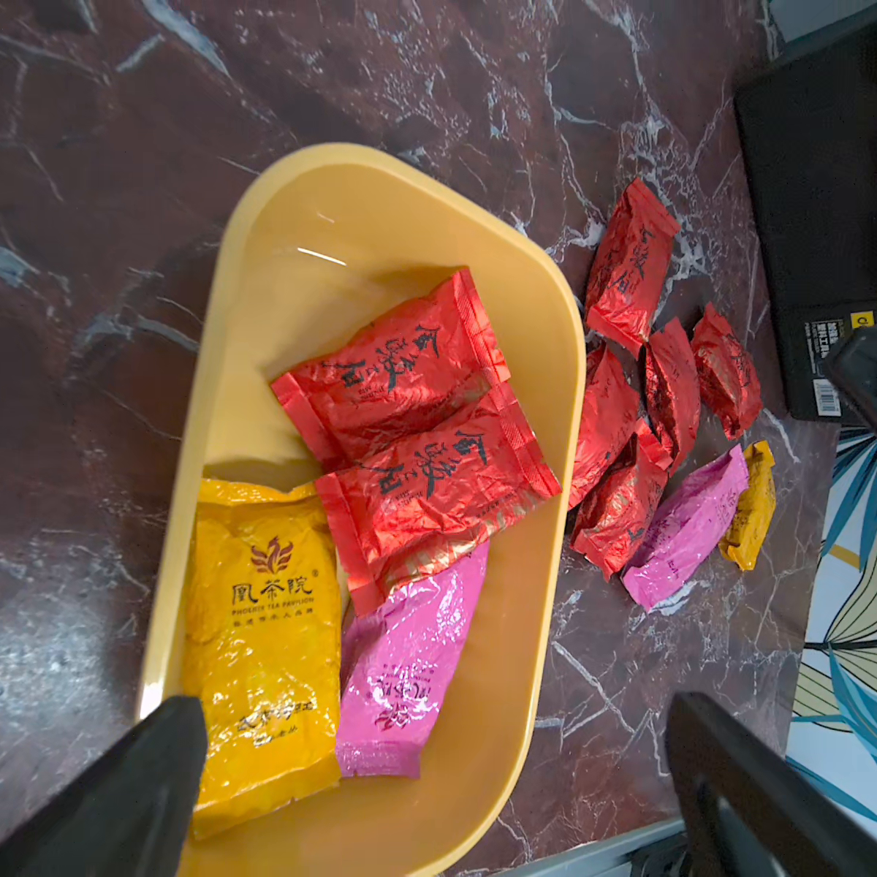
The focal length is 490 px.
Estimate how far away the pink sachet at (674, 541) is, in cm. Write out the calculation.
Physical size ≈ 13.8 cm
Opposite edges: (630, 594), (743, 459)
Apparent size = √((743 - 630)² + (594 - 459)²) = 176 px
Depth = focal length × physical size / apparent size = 490 × 13.8 / 176 = 38.4 cm
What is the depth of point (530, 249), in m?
0.206
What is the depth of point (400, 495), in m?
0.195
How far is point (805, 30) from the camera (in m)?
0.493
